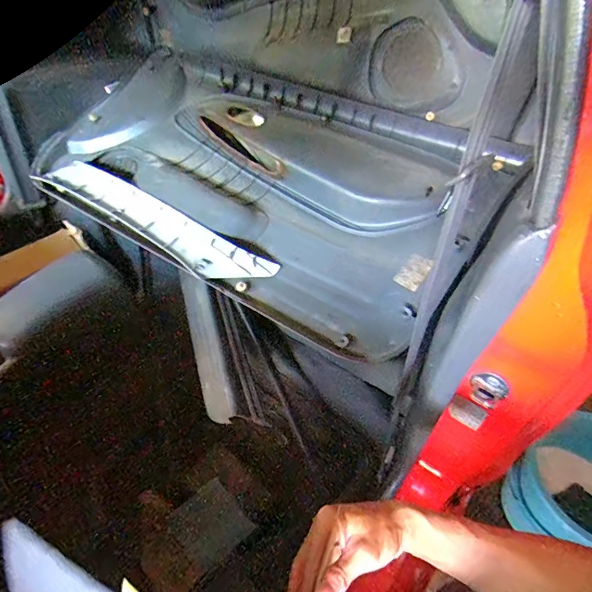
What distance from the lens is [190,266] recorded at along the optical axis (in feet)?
2.79

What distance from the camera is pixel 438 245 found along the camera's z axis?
806mm

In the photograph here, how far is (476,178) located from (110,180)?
866 millimetres

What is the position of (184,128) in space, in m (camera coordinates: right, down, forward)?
(-0.314, -0.474, 1.131)

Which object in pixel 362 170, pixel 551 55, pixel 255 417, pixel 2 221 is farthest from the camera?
pixel 2 221

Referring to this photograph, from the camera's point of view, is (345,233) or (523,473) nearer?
(345,233)

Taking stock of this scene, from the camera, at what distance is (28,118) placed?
126.1 cm

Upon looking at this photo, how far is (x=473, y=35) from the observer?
864mm

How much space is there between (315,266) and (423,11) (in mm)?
604

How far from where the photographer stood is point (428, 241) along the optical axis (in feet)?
2.65

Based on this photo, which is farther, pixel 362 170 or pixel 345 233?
pixel 362 170

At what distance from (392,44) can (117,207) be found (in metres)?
0.78

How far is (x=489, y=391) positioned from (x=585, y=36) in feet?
1.38

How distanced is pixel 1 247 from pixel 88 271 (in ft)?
2.79

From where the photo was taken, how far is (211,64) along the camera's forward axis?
1.15m

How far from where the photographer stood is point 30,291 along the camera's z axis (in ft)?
2.53

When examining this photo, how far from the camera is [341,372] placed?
83.9cm

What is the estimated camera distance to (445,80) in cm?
95.4

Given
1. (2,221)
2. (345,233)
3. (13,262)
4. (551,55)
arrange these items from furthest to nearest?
(2,221), (13,262), (345,233), (551,55)

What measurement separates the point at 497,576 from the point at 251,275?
0.63 meters

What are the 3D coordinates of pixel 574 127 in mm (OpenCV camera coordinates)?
(213, -129, 307)

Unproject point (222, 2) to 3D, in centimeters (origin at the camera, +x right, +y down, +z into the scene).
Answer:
(-21.6, -86.8, 118.4)

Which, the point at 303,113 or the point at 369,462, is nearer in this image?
the point at 369,462
